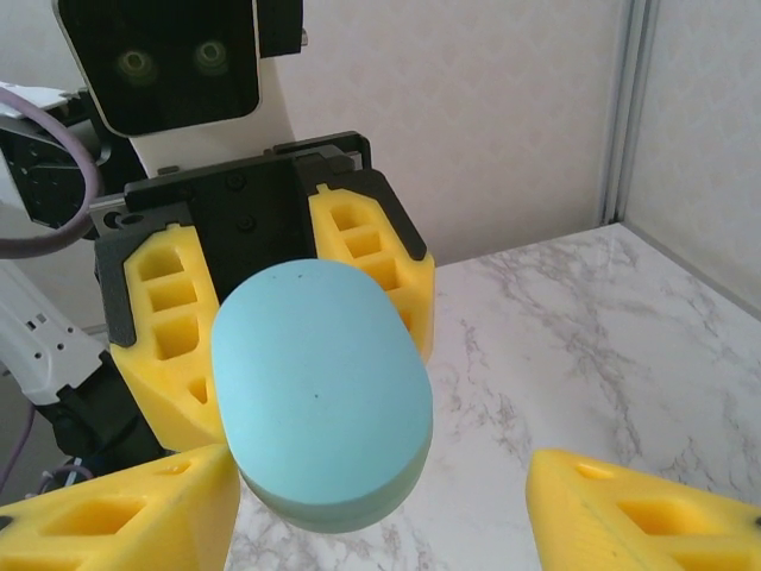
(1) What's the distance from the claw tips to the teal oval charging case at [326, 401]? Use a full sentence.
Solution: Right now, the teal oval charging case at [326, 401] is 21 millimeters from the gripper tips.
